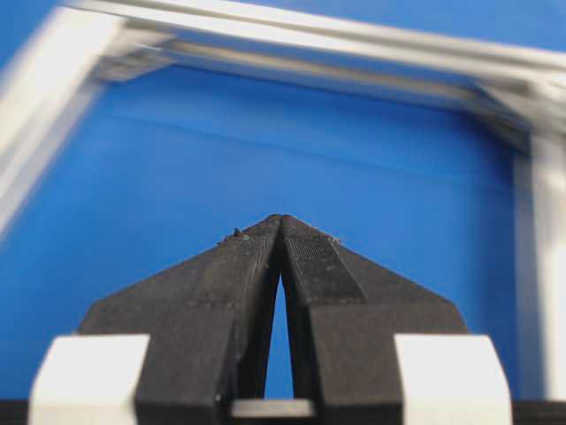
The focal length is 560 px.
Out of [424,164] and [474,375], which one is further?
[424,164]

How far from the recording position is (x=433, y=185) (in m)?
0.270

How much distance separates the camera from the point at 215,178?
0.852 ft

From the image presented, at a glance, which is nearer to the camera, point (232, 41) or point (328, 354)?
point (328, 354)

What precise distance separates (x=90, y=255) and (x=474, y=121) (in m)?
0.209

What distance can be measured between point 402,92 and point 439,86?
0.82 inches

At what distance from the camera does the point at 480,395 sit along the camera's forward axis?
0.061 meters

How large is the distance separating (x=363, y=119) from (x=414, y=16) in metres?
0.110

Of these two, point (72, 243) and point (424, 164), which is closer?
point (72, 243)

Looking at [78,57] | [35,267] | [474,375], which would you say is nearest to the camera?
[474,375]

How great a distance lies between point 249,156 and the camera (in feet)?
0.884

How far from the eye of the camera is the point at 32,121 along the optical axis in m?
0.248

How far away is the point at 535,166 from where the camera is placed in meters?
0.269

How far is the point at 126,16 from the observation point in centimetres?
29.9

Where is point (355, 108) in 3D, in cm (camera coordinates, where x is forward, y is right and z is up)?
(29.9, 4.4, 5.3)

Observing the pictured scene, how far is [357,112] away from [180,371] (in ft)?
0.818

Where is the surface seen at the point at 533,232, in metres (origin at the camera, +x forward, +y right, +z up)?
(0.254, 0.118, -0.011)

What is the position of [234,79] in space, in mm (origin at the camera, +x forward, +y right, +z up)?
(306, -21, 70)

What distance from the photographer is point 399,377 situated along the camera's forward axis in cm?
6.3

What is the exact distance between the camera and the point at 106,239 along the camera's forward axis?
9.41 inches

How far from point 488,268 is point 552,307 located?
0.099 feet

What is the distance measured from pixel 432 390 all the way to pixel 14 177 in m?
0.210

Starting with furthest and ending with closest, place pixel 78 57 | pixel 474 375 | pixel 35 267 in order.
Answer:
pixel 78 57 > pixel 35 267 > pixel 474 375
